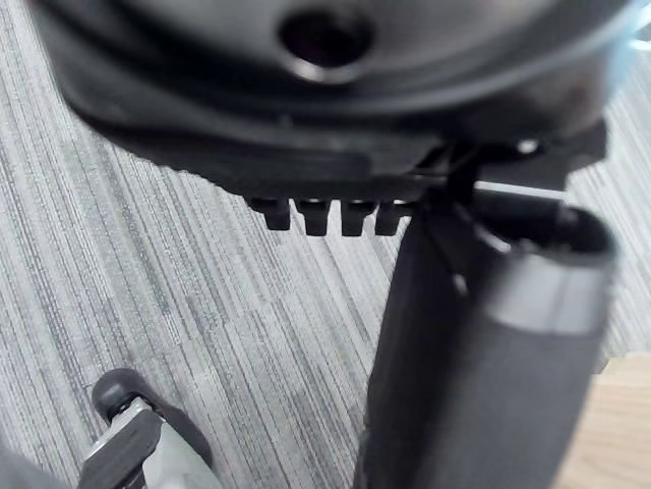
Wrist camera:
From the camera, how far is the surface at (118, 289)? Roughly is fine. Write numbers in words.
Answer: Forty-two centimetres.
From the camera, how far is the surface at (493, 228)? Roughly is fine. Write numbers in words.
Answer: Six centimetres.
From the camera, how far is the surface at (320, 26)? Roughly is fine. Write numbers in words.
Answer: Four centimetres.
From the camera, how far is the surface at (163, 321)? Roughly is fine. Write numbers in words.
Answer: Forty-four centimetres.
